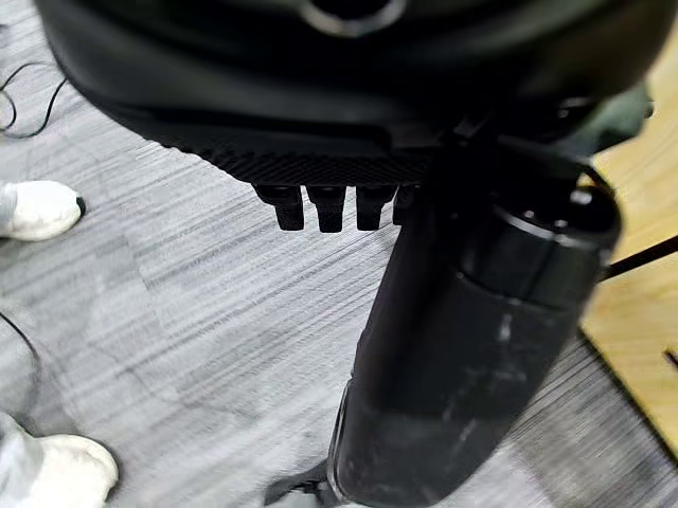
How far into the scene is the point at (392,162), counting from the camera (mm)? -> ~72 millimeters
how far away is the point at (420,418) from the camera in this shot
Answer in mm. -> ~67 millimeters
does the camera sit more than 200 millimeters from the point at (555,384)
Reply YES or NO. -> YES
